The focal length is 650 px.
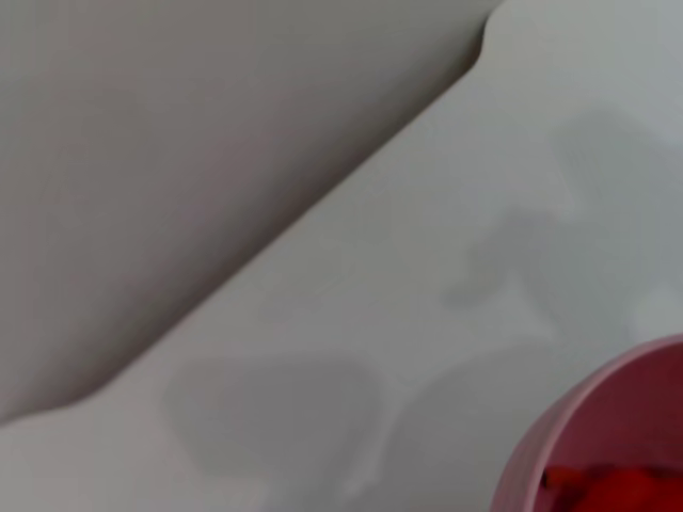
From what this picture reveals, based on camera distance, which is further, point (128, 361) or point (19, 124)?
point (128, 361)

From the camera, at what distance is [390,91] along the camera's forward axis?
412mm

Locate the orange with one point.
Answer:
(620, 490)

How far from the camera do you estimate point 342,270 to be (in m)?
0.354

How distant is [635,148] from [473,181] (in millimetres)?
95

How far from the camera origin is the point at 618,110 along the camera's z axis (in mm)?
395

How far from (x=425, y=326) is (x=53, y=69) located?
0.669 feet

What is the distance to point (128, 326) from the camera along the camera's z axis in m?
0.358

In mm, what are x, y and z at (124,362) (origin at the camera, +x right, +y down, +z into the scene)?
(-120, 59, 374)

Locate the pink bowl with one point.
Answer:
(597, 417)

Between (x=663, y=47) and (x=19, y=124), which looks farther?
(x=663, y=47)

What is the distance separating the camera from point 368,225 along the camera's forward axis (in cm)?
36.8

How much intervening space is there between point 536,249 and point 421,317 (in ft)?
0.244

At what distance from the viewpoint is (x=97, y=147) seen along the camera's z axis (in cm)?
27.3

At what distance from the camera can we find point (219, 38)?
0.943 feet

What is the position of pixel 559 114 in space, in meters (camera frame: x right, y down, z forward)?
(0.136, -0.088, 0.397)

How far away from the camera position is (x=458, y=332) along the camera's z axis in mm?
330

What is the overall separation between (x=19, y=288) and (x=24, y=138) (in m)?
0.074
